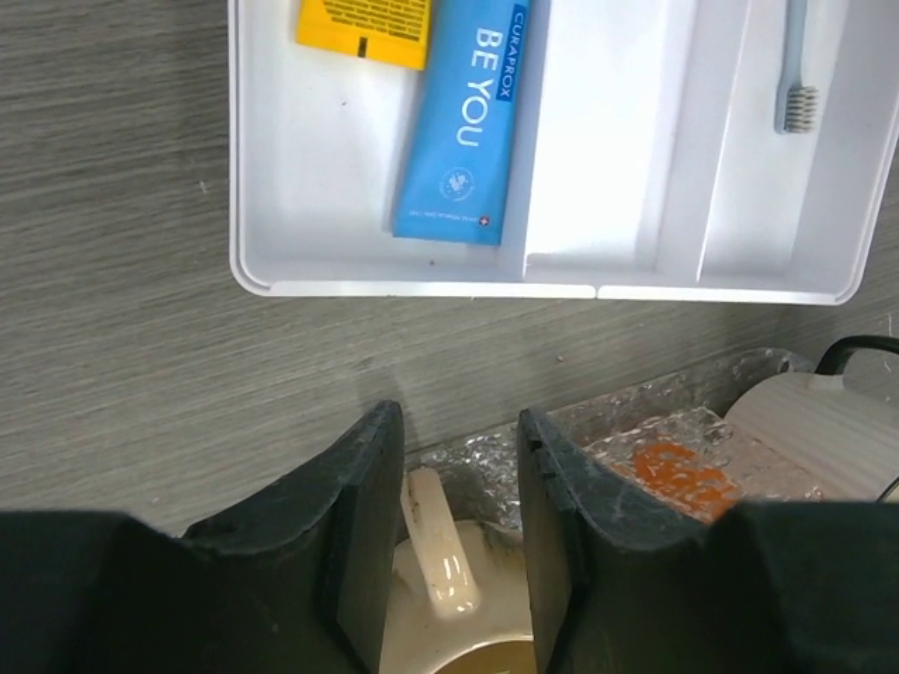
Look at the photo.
my fingertips and the white mug at pixel (878,450), less than 390 mm apart? -> yes
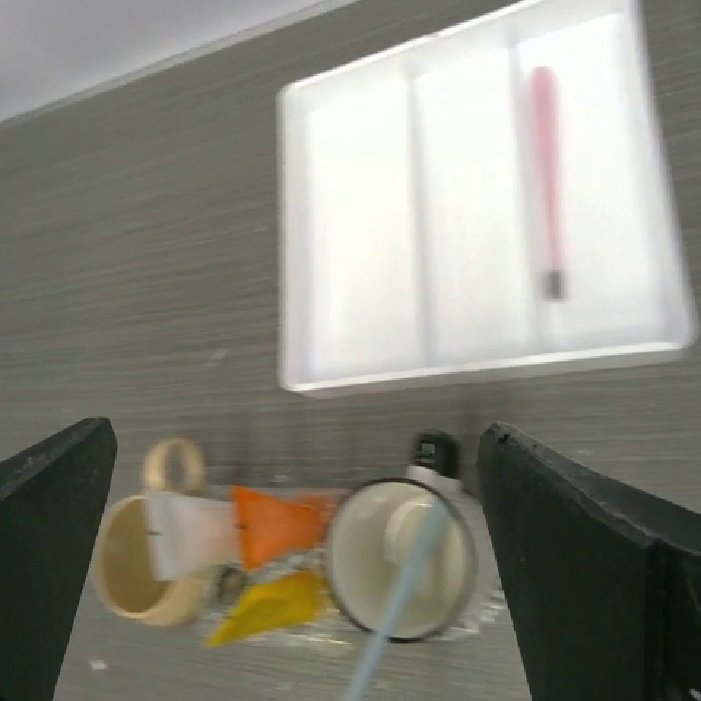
my fingertips and the beige ceramic mug, less than 730 mm apart? -> yes
